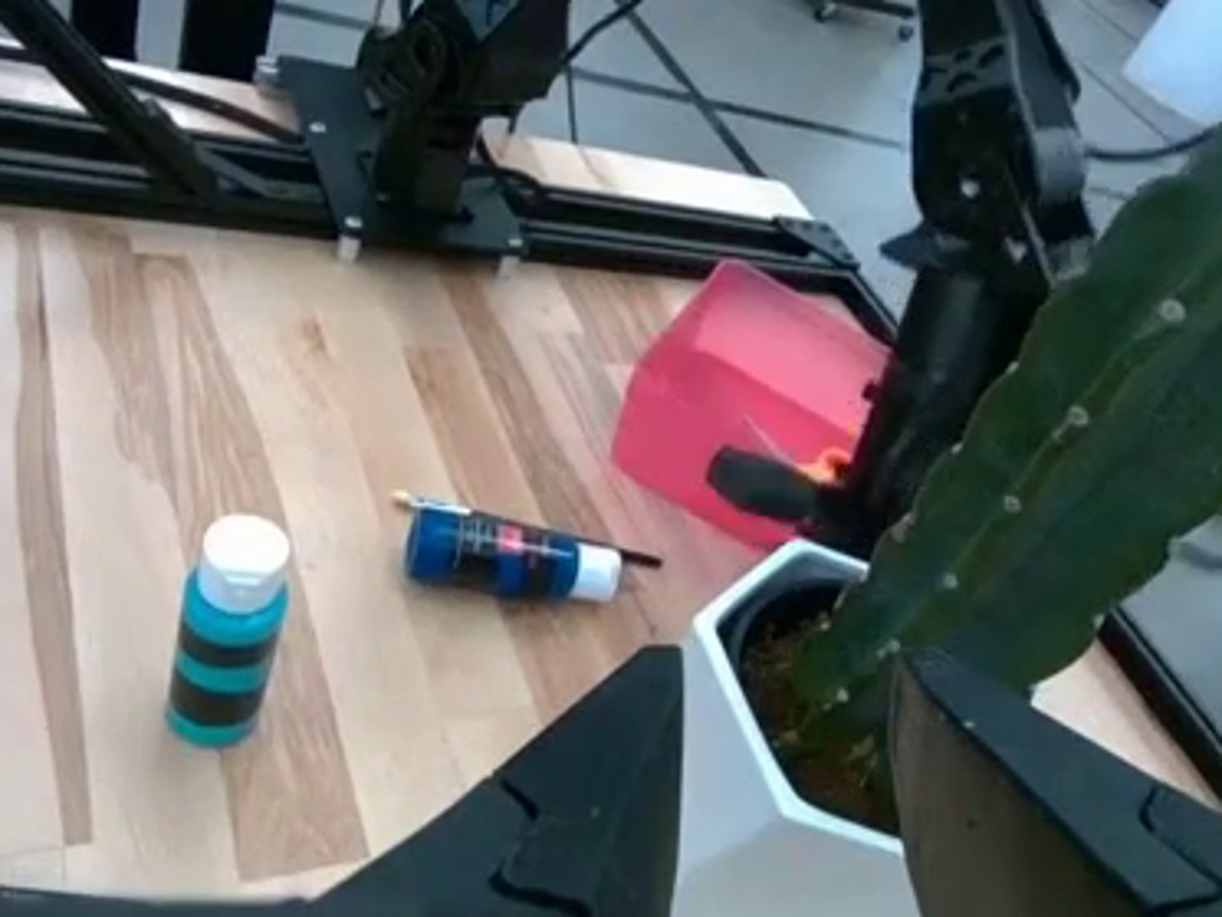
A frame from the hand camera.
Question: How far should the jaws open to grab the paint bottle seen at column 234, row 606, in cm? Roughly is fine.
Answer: 3 cm

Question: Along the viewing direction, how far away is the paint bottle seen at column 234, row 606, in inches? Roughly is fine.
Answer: 14 in

